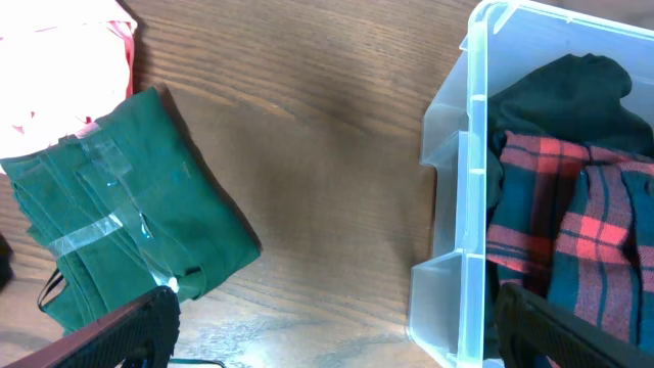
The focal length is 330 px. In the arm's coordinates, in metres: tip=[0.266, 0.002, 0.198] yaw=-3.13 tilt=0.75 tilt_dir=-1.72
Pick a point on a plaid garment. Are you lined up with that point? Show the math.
Plaid garment: pixel (570, 234)
Where the gripper would land if lowered straight down: (292, 287)
Gap right in the picture ~ 0.170 m
Gap up in the picture ~ 0.035 m
Picture right, in the arm's axes = (cos(yaw), sin(yaw)) = (cos(-3.13), sin(-3.13)) = (-1.000, -0.012)
Picture up, in the arm's axes = (-sin(yaw), cos(yaw)) = (0.012, -1.000)
Move = gap right * picture right + gap up * picture up = 0.170 * (-1.000, -0.012) + 0.035 * (0.012, -1.000) = (-0.170, -0.037) m
Goal = tip + move = (0.266, 0.002) + (-0.170, -0.037) = (0.096, -0.035) m
Length of the move = sqrt((-0.170)**2 + (-0.037)**2) = 0.174 m
Lined up (within 0.02 m)? 0.174 >= 0.02, so no
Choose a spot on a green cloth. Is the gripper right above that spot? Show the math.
Green cloth: pixel (124, 172)
Where the gripper would land if lowered straight down: (292, 287)
Gap right in the picture ~ -0.134 m
Gap up in the picture ~ 0.085 m
Picture right, in the arm's axes = (cos(yaw), sin(yaw)) = (cos(-3.13), sin(-3.13)) = (-1.000, -0.012)
Picture up, in the arm's axes = (-sin(yaw), cos(yaw)) = (0.012, -1.000)
Move = gap right * picture right + gap up * picture up = -0.134 * (-1.000, -0.012) + 0.085 * (0.012, -1.000) = (0.135, -0.083) m
Goal = tip + move = (0.266, 0.002) + (0.135, -0.083) = (0.401, -0.081) m
Length of the move = sqrt(0.135**2 + (-0.083)**2) = 0.158 m
Lined up (within 0.02 m)? 0.158 >= 0.02, so no
